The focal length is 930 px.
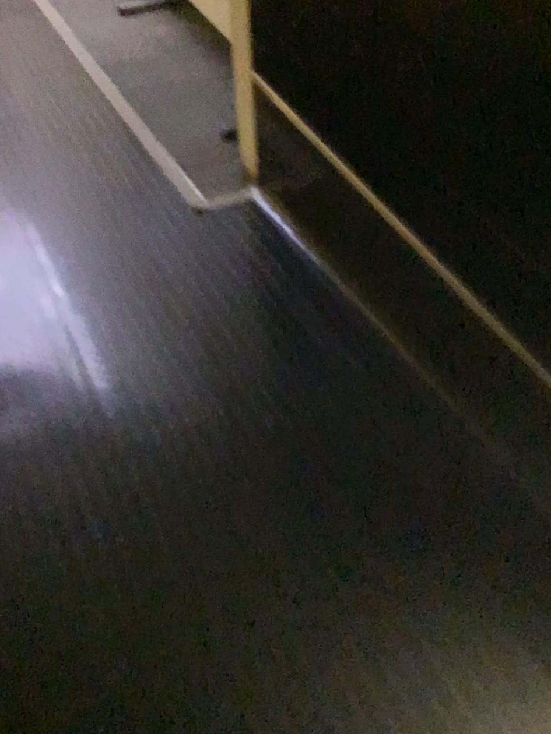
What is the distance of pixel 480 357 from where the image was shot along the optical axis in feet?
5.55

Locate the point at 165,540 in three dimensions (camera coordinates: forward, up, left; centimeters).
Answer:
(164, -30, 19)

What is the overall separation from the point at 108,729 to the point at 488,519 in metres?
0.72

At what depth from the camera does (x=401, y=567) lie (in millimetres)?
1561

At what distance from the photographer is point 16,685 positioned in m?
1.44

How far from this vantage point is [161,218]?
8.32 feet

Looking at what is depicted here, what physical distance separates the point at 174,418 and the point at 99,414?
156mm

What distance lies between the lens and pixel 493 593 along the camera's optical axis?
4.93ft

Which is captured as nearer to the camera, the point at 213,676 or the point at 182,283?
the point at 213,676

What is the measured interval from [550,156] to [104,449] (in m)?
1.00

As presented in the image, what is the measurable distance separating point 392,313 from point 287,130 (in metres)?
0.58

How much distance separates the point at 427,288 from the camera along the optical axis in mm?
1806

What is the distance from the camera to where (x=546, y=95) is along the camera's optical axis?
4.24ft

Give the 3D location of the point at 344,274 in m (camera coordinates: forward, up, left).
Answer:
(2.15, 0.21, -0.16)

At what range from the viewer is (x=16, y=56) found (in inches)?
143

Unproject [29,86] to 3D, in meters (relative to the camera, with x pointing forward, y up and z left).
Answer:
(3.37, 1.01, 0.88)

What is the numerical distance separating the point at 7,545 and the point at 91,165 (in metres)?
1.46

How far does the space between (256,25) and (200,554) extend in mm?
1306

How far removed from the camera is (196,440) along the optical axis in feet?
5.99
